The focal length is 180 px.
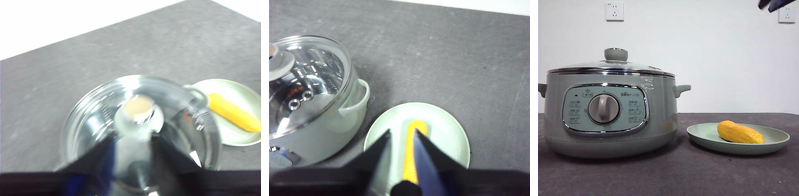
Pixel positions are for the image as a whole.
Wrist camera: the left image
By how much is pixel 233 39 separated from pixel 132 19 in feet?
1.35

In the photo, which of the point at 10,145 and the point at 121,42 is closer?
the point at 10,145

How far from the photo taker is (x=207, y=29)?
0.72m

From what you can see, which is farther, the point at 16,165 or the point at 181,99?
the point at 16,165

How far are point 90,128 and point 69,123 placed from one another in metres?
0.04

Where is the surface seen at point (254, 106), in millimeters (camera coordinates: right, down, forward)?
(301, 20, 464)

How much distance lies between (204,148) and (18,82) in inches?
21.90

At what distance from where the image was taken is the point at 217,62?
0.60 metres

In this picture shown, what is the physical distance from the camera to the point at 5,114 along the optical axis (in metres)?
0.49

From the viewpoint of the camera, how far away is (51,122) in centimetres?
47.1

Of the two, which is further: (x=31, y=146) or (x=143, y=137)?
(x=31, y=146)

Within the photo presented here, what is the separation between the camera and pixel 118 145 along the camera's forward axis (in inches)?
10.88

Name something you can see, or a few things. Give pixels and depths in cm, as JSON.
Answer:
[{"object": "lid", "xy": [94, 118], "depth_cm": 34.1}, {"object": "knob", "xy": [139, 115], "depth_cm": 23.7}]

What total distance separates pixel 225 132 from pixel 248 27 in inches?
20.40

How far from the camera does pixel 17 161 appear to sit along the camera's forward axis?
40.8cm

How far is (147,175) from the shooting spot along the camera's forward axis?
0.31m

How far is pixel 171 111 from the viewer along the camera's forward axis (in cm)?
35.5

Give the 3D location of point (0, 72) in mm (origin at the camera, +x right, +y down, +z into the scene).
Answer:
(-434, -84, 606)
